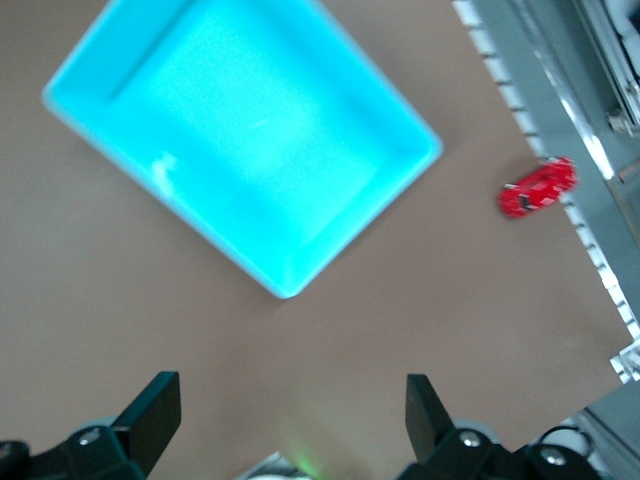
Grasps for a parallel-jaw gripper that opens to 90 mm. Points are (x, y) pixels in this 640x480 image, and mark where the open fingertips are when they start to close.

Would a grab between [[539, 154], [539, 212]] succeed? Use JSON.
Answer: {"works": true}

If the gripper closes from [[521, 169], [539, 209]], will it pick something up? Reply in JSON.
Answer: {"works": true}

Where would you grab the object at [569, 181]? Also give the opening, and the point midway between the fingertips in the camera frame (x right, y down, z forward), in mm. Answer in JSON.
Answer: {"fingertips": [[529, 159], [541, 213]], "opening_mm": 81, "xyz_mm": [294, -76, 531]}

